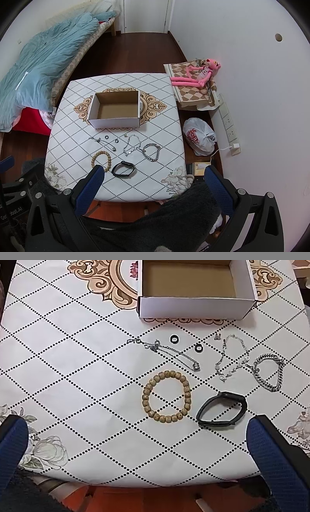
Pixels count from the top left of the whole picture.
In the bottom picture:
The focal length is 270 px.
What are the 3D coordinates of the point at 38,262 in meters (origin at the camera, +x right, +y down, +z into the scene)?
(-0.226, -0.233, 0.436)

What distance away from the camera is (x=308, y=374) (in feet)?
1.401

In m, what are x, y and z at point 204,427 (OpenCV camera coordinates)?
(0.075, 0.064, 0.399)

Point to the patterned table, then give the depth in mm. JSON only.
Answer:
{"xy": [64, 374], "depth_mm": 398}

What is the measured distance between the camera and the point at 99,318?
422 millimetres

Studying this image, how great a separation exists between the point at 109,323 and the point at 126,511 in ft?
2.011

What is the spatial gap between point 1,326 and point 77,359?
0.159 m

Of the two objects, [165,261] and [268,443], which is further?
[165,261]

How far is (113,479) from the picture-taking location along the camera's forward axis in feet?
1.225

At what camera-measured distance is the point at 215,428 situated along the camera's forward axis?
399 millimetres

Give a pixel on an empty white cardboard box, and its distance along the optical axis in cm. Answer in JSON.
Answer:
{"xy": [196, 279], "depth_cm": 44.8}

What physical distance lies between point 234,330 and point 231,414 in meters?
0.143

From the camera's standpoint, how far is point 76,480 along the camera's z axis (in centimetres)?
36.8

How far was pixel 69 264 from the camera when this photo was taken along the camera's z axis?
0.440 meters

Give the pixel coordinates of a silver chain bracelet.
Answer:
[269, 373]

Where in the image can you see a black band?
(221, 410)

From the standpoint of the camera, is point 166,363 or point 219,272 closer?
point 166,363

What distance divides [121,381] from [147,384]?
0.041 meters

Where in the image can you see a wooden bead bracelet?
(167, 399)

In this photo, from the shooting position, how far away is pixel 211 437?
396mm

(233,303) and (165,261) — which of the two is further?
(165,261)

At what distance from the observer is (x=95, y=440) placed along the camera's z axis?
383 mm
